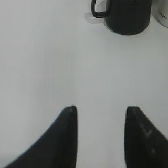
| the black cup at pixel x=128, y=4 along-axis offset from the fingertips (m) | 0.339 |
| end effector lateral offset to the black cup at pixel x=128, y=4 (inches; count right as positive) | +2.1 |
